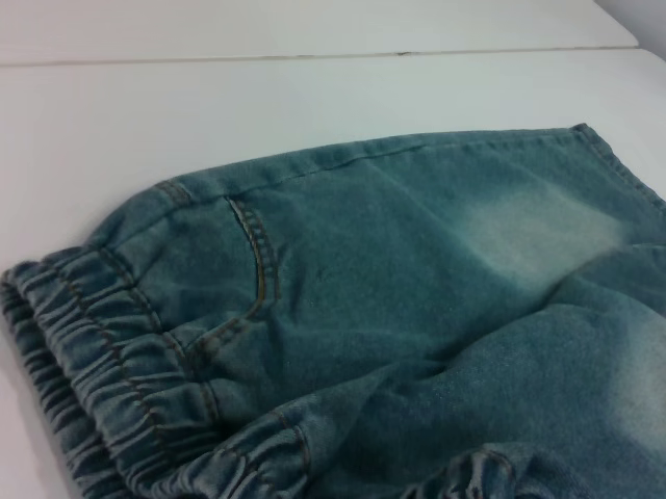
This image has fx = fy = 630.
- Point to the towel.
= not visible
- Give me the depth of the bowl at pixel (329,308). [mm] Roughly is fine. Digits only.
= not in this picture
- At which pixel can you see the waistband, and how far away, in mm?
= (114,364), 227 mm
